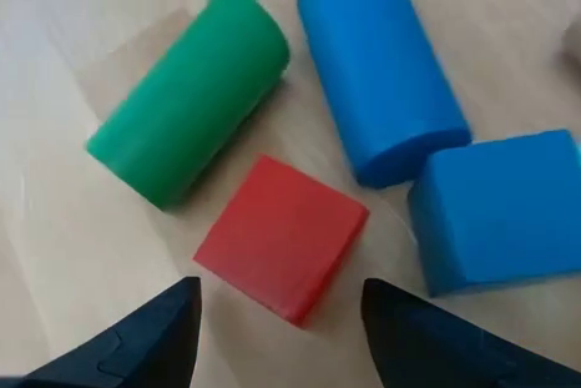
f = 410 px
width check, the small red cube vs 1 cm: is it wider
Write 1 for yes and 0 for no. 1
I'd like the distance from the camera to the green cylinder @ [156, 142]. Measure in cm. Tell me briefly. Around 10.6 cm.
